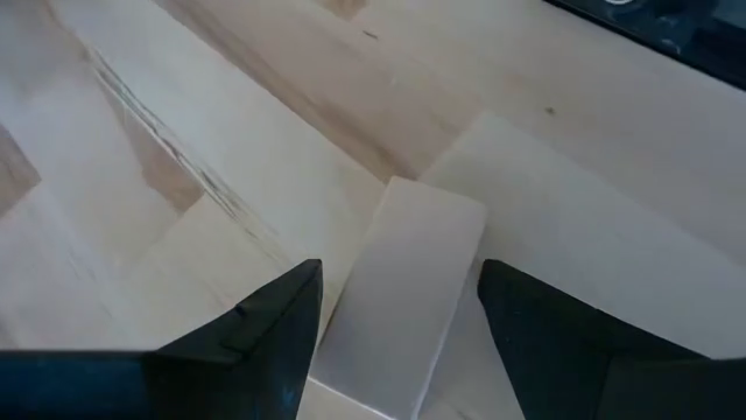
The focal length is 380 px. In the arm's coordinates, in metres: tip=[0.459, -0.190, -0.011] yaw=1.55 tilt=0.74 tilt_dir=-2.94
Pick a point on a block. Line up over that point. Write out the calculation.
Block: pixel (401, 291)
Going straight down, the gripper lands at: (410, 279)
Offset right in the image ~ -0.002 m
Offset up in the image ~ -0.005 m
Image right, in the arm's axes = (cos(yaw), sin(yaw)) = (cos(1.55), sin(1.55)) = (0.021, 1.000)
Image up, in the arm's axes = (-sin(yaw), cos(yaw)) = (-1.000, 0.021)
Move = offset right * image right + offset up * image up = -0.002 * (0.021, 1.000) + (-0.005) * (-1.000, 0.021) = (0.005, -0.002) m
Goal = tip + move = (0.459, -0.190) + (0.005, -0.002) = (0.464, -0.192) m
Distance to move = sqrt(0.005**2 + (-0.002)**2) = 0.005 m
Already lined up (within 0.02 m)? 0.005 < 0.02, so yes
